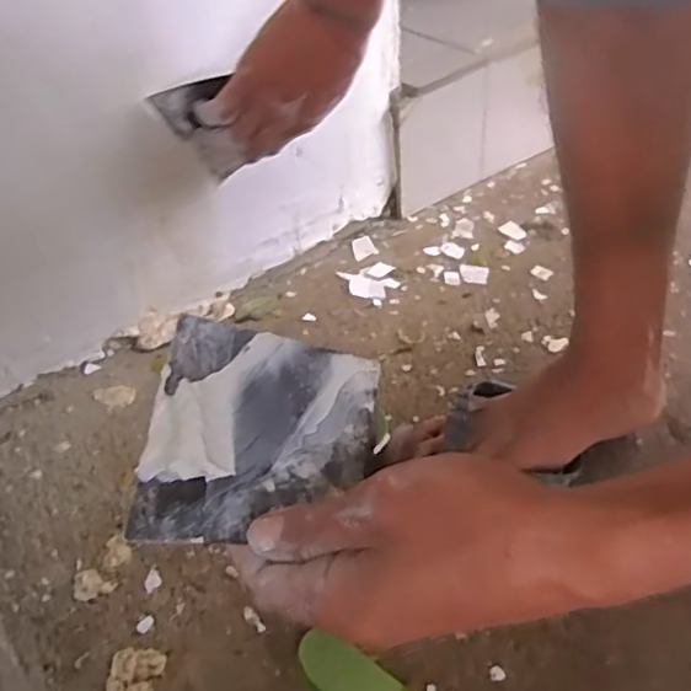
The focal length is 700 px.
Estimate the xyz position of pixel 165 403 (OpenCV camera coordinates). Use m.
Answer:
(-0.078, 0.025, 0.305)

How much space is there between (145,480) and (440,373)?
13.35 inches

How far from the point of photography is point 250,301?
26.38 inches

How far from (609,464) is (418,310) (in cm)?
22.1

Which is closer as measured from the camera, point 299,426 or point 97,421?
point 299,426

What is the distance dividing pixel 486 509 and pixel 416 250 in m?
0.526

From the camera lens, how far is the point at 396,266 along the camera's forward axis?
70.1 centimetres

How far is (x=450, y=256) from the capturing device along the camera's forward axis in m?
0.711

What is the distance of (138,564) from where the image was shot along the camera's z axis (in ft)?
1.527

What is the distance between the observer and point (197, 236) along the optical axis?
1.996ft

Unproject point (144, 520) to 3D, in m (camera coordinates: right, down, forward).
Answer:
(-0.084, 0.073, 0.293)

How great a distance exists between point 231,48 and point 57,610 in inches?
16.49

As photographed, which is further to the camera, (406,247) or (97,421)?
(406,247)

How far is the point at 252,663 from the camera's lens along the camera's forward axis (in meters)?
0.414

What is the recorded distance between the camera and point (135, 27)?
507 mm

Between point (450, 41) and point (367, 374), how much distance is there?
0.588m

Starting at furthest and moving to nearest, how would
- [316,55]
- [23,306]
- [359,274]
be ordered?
[359,274] → [23,306] → [316,55]

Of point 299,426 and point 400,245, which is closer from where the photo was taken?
point 299,426

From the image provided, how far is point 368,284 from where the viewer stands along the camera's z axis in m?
0.682

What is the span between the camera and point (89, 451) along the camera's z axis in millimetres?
537

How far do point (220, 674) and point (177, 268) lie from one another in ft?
1.114

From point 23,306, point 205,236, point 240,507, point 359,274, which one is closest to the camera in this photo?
point 240,507

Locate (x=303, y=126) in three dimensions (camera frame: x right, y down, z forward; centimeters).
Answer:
(-3.2, -16.4, 52.2)
